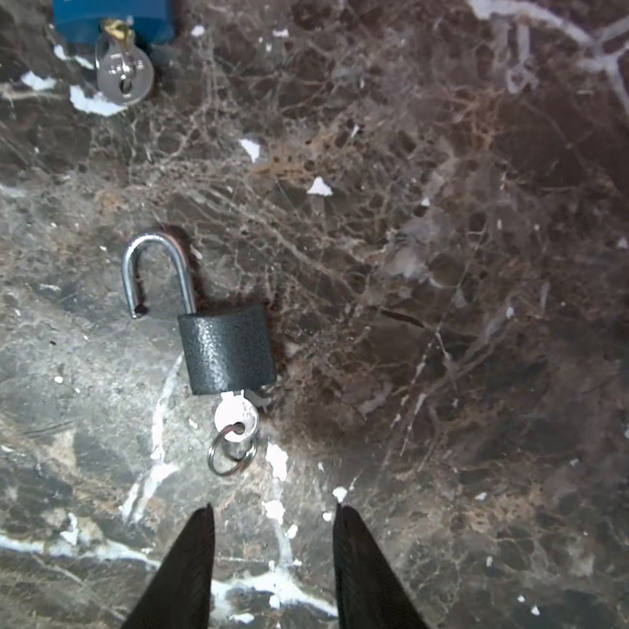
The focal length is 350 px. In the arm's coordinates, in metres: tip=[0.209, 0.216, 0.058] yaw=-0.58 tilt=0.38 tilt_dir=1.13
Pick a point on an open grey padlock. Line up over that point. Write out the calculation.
Open grey padlock: at (227, 351)
Spot straight below the gripper: (273, 449)
Offset right in the image ≈ -0.016 m
Offset up in the image ≈ 0.039 m
Image right, in the arm's axes = (cos(yaw), sin(yaw)) = (cos(-0.58), sin(-0.58)) = (0.836, -0.548)
Image up, in the arm's axes = (-sin(yaw), cos(yaw)) = (0.548, 0.836)
Move = offset right × image right + offset up × image up = -0.016 × (0.836, -0.548) + 0.039 × (0.548, 0.836) = (0.008, 0.041) m
Goal = tip + move = (0.209, 0.216) + (0.008, 0.041) = (0.217, 0.257) m
Distance to move = √(0.008² + 0.041²) = 0.042 m
Lined up before moving (within 0.02 m)? 0.042 ≥ 0.02, so no
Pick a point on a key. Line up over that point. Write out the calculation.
Key: at (236, 418)
Spot straight below the gripper: (273, 449)
Offset right in the image ≈ -0.014 m
Offset up in the image ≈ 0.012 m
Image right, in the arm's axes = (cos(yaw), sin(yaw)) = (cos(-0.58), sin(-0.58)) = (0.836, -0.548)
Image up, in the arm's axes = (-sin(yaw), cos(yaw)) = (0.548, 0.836)
Move = offset right × image right + offset up × image up = -0.014 × (0.836, -0.548) + 0.012 × (0.548, 0.836) = (-0.005, 0.018) m
Goal = tip + move = (0.209, 0.216) + (-0.005, 0.018) = (0.204, 0.234) m
Distance to move = √((-0.005)² + 0.018²) = 0.019 m
Lined up before moving (within 0.02 m)? 0.019 < 0.02, so yes
